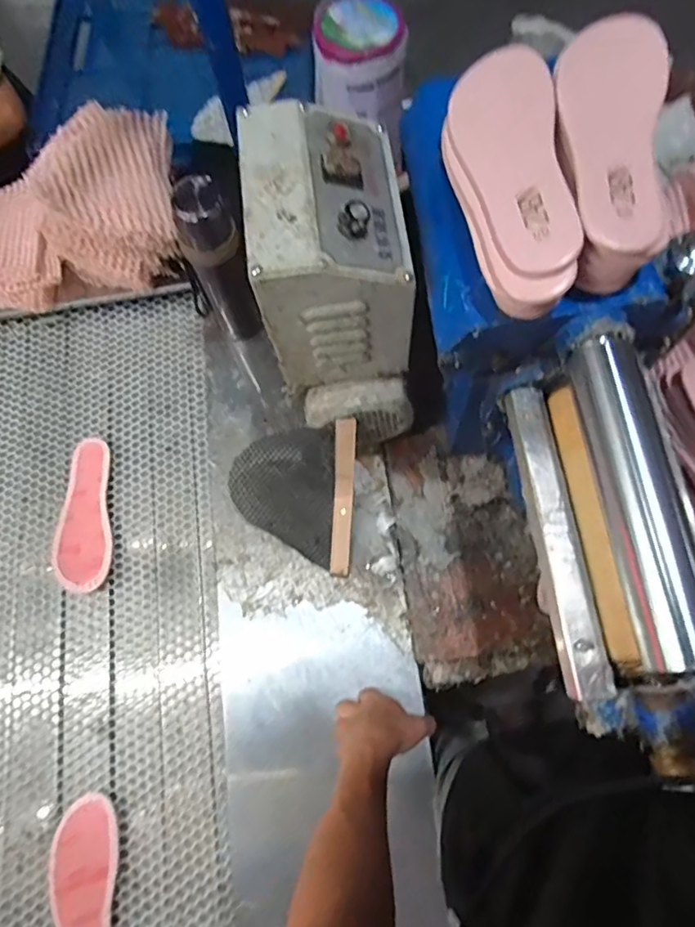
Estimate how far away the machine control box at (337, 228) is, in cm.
55.6
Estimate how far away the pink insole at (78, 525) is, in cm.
79.4
